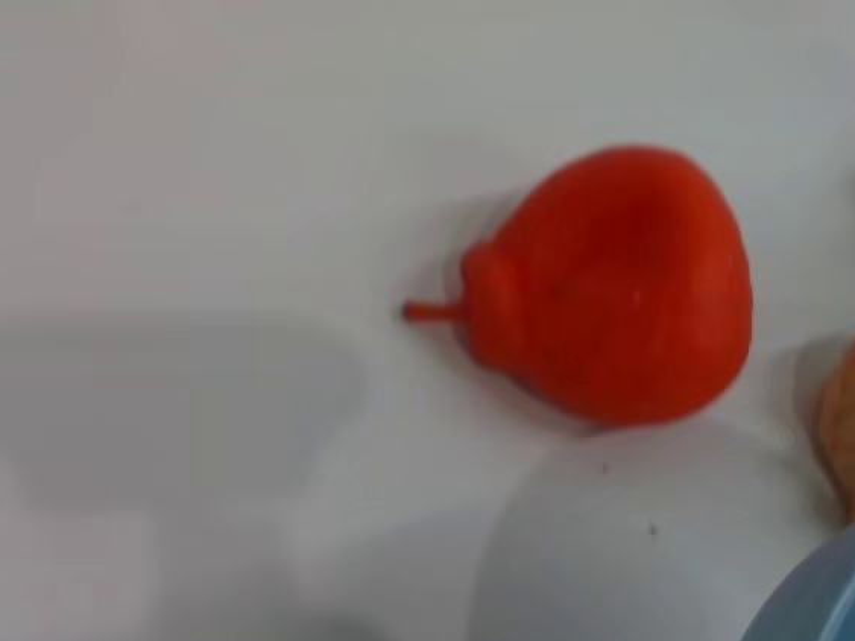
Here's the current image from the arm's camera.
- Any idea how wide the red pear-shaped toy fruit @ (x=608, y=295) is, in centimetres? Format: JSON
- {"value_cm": 7.9}
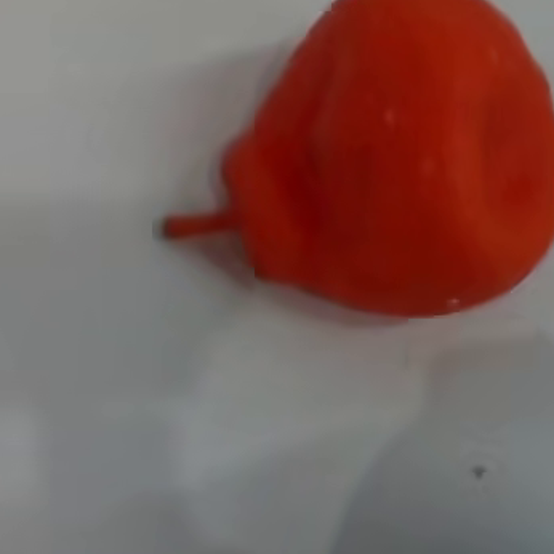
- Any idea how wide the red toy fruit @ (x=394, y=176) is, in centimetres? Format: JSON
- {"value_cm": 8.0}
